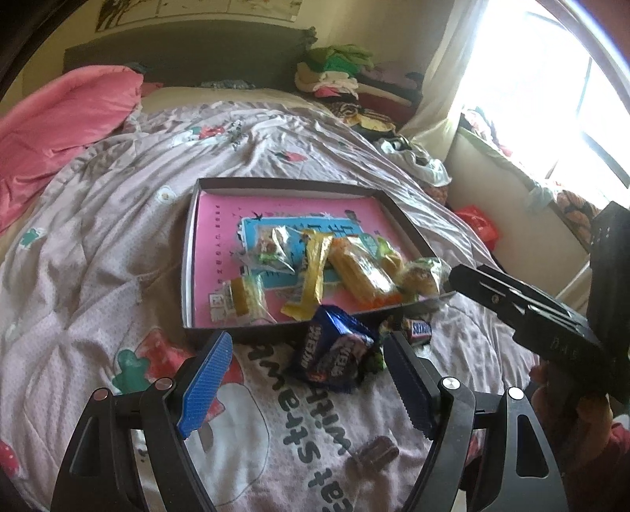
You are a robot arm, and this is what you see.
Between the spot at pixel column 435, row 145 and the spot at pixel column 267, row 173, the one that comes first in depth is the spot at pixel column 267, row 173.
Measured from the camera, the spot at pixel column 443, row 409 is 6.2 cm away.
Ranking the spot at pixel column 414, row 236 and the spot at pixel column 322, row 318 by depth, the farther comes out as the spot at pixel column 414, row 236.
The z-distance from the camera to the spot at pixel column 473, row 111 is 132.8 cm.
